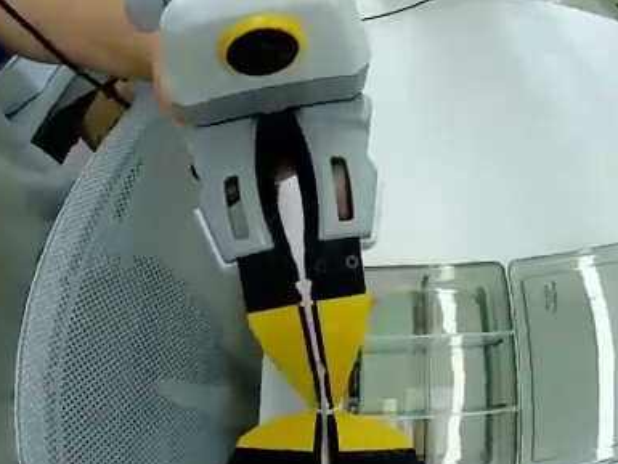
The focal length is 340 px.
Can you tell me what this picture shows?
A grey, black and yellow gripper is held over the edge of a white table, with a clear compartment box on the right and a grey mesh surface on the left.
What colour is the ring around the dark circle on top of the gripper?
Yellow
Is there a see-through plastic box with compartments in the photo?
Yes, there is.
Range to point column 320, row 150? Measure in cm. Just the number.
13.8
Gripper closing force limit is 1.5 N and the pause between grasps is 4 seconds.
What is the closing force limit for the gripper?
1.5 N
